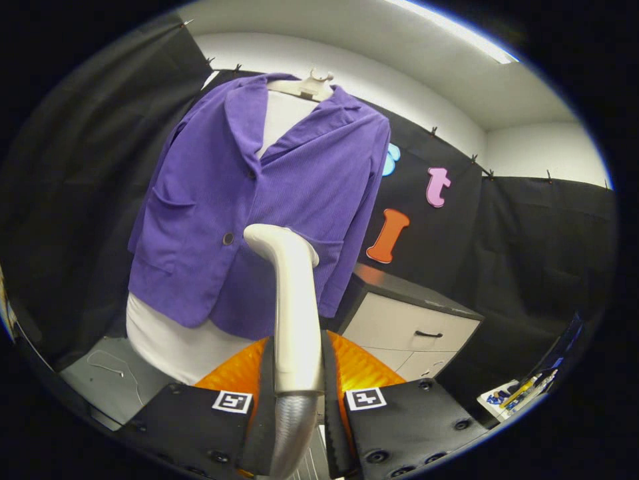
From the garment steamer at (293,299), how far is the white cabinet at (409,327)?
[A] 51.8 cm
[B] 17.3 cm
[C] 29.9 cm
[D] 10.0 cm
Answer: [A] 51.8 cm
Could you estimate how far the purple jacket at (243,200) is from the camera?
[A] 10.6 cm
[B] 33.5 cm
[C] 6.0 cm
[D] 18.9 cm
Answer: [B] 33.5 cm
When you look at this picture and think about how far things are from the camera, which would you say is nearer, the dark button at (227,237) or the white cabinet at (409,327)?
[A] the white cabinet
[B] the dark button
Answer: [B] the dark button
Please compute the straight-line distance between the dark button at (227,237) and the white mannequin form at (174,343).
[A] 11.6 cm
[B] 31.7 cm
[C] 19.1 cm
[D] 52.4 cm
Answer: [B] 31.7 cm
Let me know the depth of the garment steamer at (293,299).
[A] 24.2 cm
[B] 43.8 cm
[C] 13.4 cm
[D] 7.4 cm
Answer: [C] 13.4 cm
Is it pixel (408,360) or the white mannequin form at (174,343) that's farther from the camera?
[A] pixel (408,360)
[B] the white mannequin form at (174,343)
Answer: [A] pixel (408,360)
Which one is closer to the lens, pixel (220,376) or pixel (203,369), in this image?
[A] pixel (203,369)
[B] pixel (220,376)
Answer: [B] pixel (220,376)
